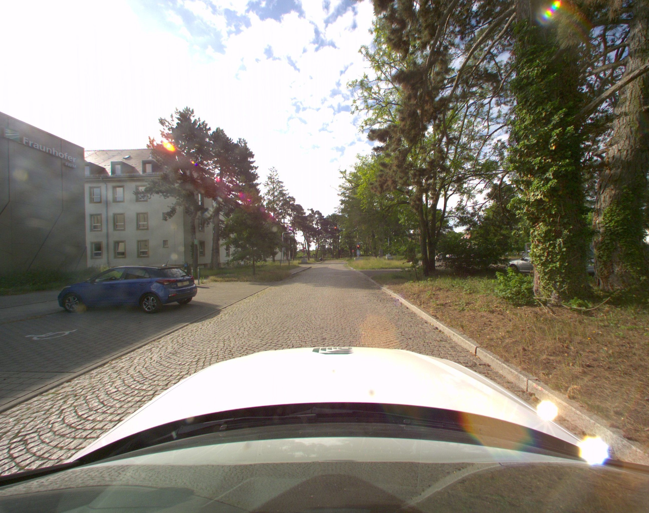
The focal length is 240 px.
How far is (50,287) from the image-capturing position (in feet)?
41.8

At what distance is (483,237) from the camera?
40.6 ft

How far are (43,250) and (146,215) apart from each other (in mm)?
15935

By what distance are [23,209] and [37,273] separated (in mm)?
5223

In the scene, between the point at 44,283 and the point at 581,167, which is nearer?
the point at 581,167

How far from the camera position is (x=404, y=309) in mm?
6943

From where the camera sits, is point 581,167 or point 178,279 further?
point 178,279

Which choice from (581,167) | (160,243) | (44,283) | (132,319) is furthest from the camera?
(160,243)

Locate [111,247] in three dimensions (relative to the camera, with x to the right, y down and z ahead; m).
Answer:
(-27.33, -0.99, 30.51)

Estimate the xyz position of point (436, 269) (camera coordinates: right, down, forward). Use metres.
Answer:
(6.42, 0.88, 14.54)

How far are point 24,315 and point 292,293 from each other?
319 inches

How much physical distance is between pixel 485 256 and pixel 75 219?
2719cm

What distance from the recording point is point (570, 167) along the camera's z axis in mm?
4459

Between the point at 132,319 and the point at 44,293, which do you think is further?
the point at 44,293

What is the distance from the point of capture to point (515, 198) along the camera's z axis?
5010 millimetres

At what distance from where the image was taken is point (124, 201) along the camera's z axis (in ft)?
100

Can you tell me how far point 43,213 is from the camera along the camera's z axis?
15.8 metres

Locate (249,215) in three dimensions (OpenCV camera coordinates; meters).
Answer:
(-6.53, -3.21, 19.94)

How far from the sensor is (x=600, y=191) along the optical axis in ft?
20.0

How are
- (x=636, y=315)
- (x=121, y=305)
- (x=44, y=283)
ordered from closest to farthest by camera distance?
(x=636, y=315) → (x=121, y=305) → (x=44, y=283)

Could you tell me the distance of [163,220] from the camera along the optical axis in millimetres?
27639

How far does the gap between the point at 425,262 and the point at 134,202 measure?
114ft

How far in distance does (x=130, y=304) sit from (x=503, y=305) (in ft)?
33.8
